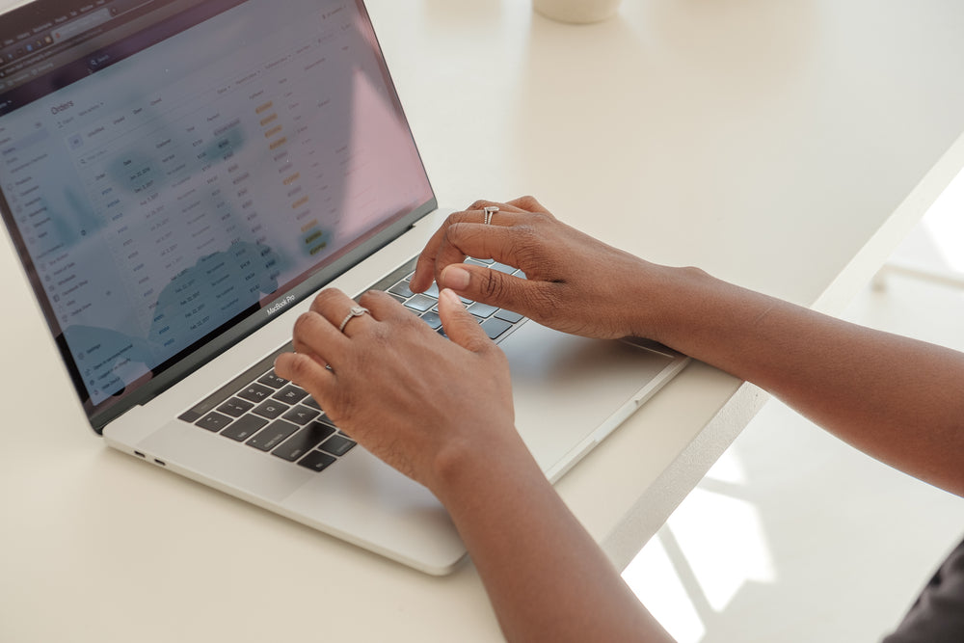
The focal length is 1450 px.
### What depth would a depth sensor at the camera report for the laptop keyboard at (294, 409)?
approx. 34.2 inches

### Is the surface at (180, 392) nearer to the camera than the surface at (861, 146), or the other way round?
the surface at (180, 392)

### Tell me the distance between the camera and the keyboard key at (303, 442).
approx. 33.3 inches

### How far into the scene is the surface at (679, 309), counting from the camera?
approx. 36.0 inches

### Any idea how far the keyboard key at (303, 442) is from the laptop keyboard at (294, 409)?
approx. 1.1 inches

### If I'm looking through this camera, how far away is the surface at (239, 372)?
approx. 35.8 inches

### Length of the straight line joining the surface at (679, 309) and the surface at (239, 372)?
approx. 11.0 inches

